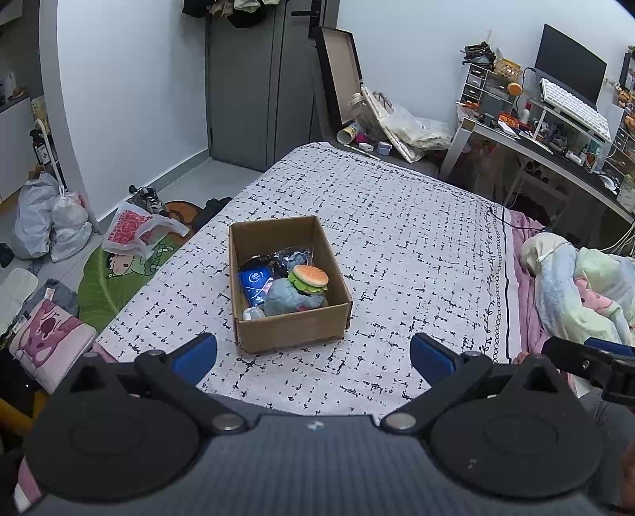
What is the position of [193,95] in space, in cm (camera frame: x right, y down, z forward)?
(-70.5, -99.0, 141.3)

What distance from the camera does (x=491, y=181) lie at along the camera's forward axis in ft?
3.425

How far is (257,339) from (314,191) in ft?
1.499

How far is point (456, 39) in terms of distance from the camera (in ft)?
2.797

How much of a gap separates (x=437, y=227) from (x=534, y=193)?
853 mm

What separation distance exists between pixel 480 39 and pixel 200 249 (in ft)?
4.251

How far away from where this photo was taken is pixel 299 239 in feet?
1.730

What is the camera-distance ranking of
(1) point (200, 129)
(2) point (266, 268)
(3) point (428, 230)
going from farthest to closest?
(1) point (200, 129), (3) point (428, 230), (2) point (266, 268)

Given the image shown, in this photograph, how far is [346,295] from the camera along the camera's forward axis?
15.59 inches

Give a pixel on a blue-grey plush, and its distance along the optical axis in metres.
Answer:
[292,300], 0.388 metres

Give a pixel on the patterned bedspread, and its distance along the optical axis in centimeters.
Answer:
(397,222), 66.8 centimeters

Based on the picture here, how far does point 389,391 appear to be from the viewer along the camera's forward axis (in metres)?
0.377

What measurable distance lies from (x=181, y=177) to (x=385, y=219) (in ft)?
4.620

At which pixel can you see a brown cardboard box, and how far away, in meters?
(292, 328), 0.383 meters

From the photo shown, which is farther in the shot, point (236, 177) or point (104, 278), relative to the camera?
point (236, 177)

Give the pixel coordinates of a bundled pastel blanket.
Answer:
(584, 290)

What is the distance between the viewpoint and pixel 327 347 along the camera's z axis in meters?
0.437

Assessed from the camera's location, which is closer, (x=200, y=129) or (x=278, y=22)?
(x=278, y=22)

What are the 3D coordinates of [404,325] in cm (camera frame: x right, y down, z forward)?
(14.8, 10.0, 46.6)

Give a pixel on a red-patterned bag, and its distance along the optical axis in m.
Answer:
[131,230], 1.084 m

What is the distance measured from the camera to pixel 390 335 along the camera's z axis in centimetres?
45.0

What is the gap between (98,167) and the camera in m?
1.050

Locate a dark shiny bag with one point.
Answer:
[278, 256]
